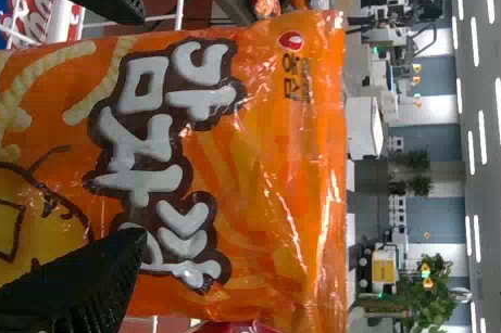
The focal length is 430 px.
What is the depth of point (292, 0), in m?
1.324
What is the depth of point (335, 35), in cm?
23.1
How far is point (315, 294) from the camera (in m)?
0.182
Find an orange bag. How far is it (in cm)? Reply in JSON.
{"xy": [201, 138], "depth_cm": 18.5}
